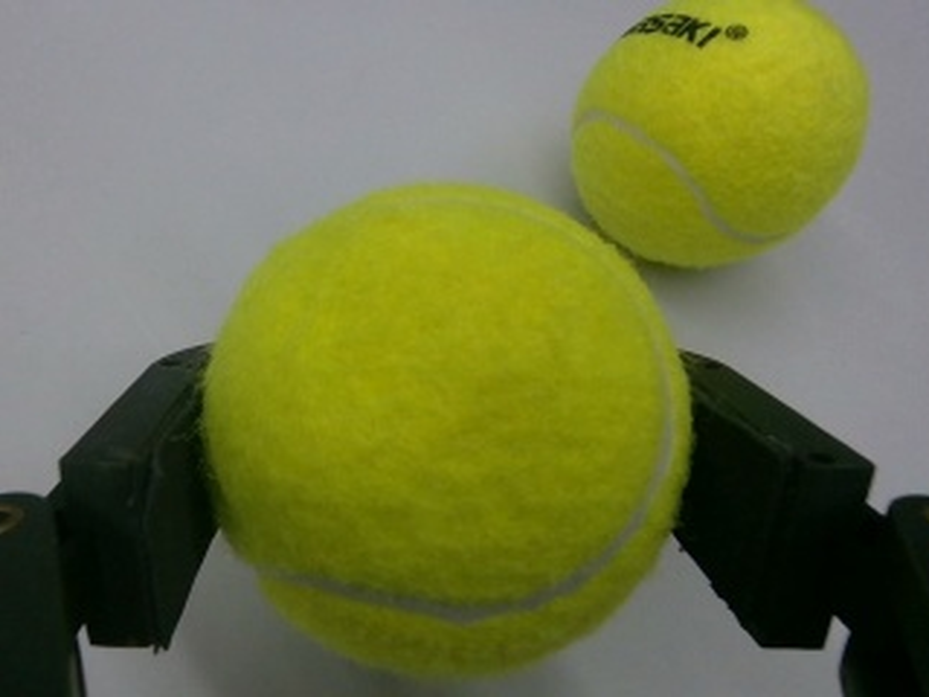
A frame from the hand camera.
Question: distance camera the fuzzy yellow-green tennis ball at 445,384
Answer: 6.8 cm

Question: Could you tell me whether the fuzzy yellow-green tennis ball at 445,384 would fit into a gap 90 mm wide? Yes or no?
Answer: yes

